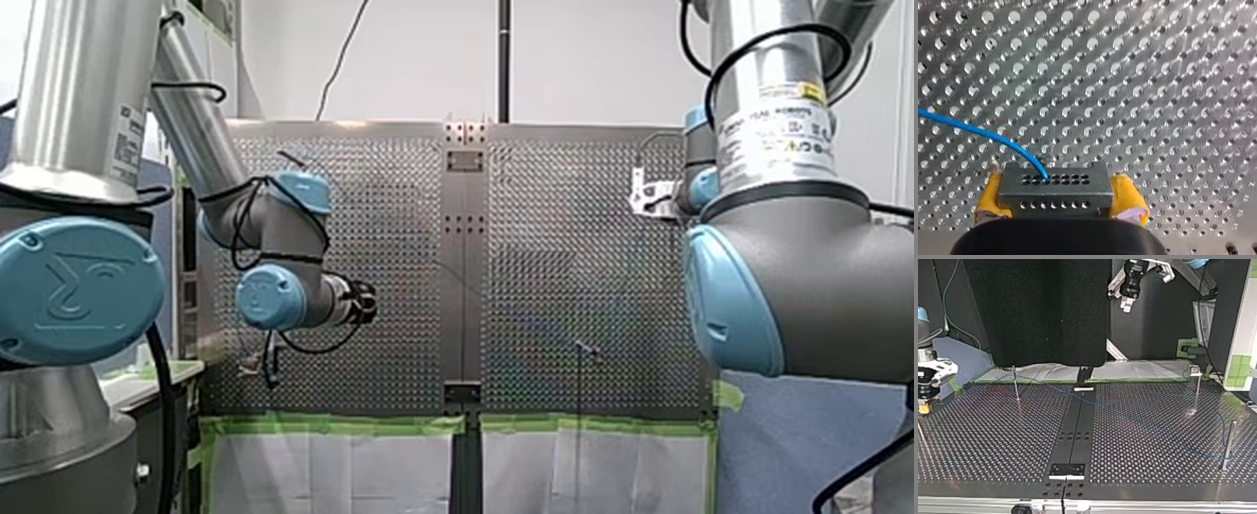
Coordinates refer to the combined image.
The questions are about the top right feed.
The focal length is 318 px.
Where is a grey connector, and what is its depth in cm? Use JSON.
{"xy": [1055, 191], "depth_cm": 11.5}
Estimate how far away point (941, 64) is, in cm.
26.4
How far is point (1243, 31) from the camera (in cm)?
24.2
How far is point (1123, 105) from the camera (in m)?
0.278
